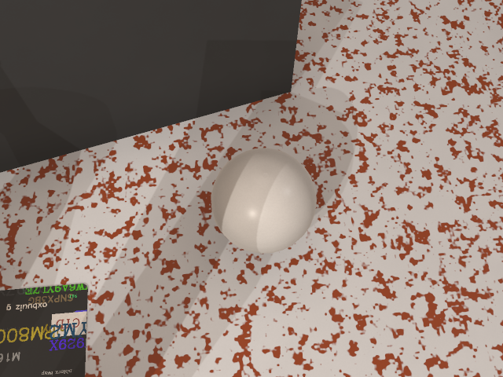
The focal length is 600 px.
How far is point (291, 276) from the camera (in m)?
0.335
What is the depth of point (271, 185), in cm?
29.8
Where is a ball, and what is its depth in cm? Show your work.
Position in the image: (263, 200)
Edge pixels: (226, 163), (300, 237)
Apparent size = sqrt((300 - 226)^2 + (237 - 163)^2) = 105 px
Physical size: about 5.4 cm
Depth = focal length * physical size / apparent size = 600 * 5.4 / 105 = 30.9 cm
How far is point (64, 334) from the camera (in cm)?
31.8
